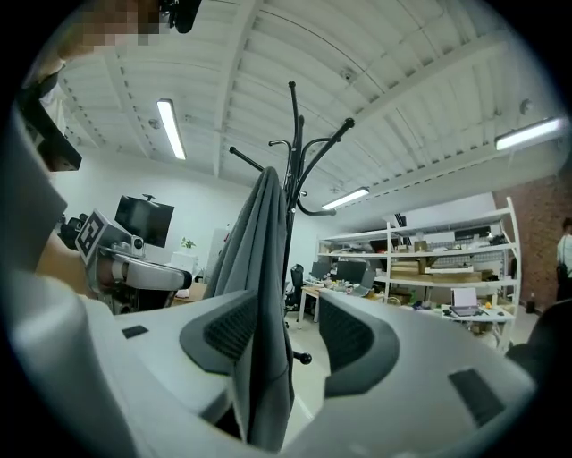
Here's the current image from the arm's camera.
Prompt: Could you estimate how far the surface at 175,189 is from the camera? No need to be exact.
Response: approx. 230 cm

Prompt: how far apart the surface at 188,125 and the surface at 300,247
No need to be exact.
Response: approx. 331 cm

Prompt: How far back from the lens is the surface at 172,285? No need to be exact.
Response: approx. 12 cm

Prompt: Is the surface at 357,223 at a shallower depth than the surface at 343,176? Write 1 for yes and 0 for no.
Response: 0

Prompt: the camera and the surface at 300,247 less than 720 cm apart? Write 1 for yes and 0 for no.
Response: 1

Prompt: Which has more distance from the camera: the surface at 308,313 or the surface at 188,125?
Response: the surface at 308,313

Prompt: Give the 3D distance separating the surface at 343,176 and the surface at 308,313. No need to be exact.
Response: approx. 297 cm

